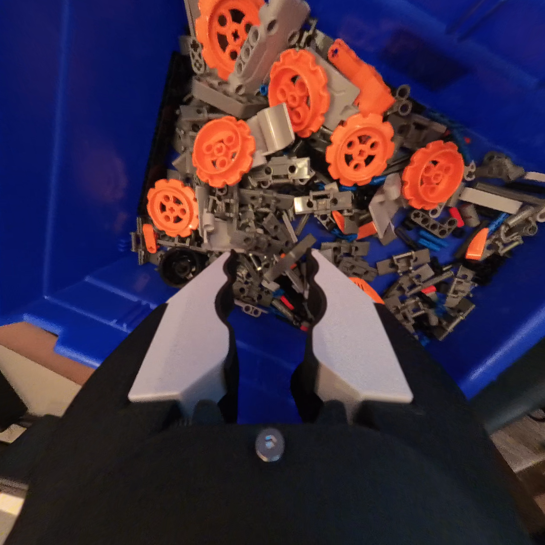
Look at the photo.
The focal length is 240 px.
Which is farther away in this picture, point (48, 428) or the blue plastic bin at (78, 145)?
point (48, 428)
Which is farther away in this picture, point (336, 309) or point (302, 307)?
point (302, 307)
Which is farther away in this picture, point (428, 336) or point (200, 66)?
point (428, 336)
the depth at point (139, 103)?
5.5 inches
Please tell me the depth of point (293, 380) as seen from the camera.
6.5 inches
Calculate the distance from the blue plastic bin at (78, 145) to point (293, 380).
7.1 inches
